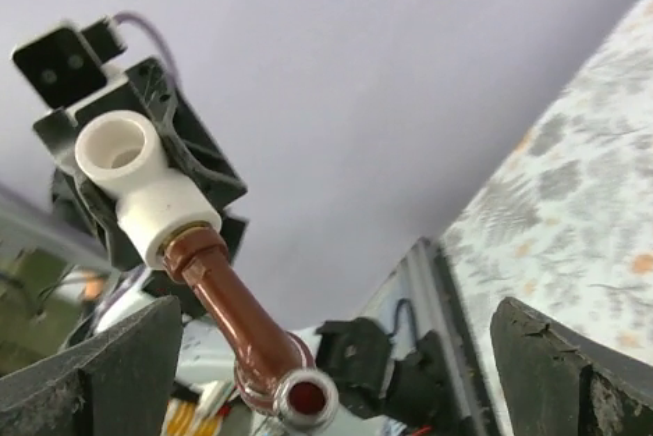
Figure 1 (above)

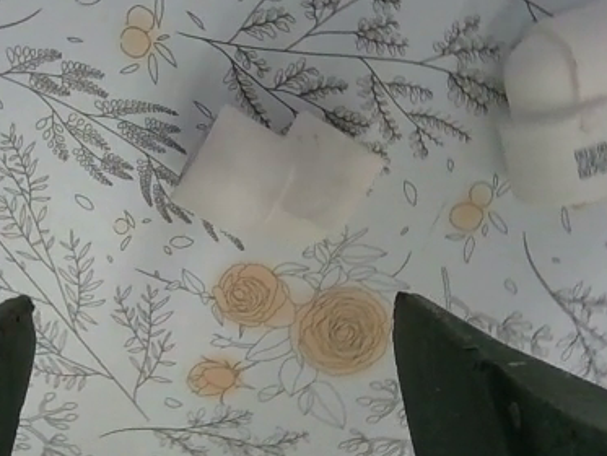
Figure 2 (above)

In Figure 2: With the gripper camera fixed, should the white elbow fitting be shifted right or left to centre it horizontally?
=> Left
